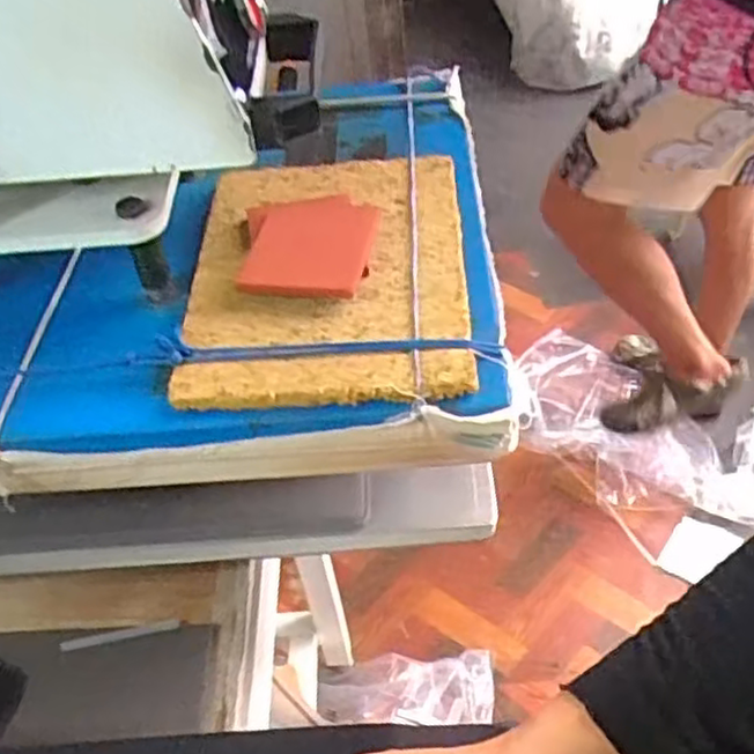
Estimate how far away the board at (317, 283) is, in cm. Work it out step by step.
Endpoints: (168, 382), (478, 382)
Physical span ≈ 21.6 cm
Apparent span = 478 − 168 = 310 px
Focal length ≈ 800 px
Distance from the camera = focal length × physical span ÷ apparent span = 800 × 21.6 ÷ 310 = 55.7 cm
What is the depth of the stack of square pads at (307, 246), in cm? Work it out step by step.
Endpoints: (248, 246), (373, 246)
Physical span ≈ 8.8 cm
Apparent span = 373 − 248 = 125 px
Distance from the camera = focal length × physical span ÷ apparent span = 800 × 8.8 ÷ 125 = 56.3 cm
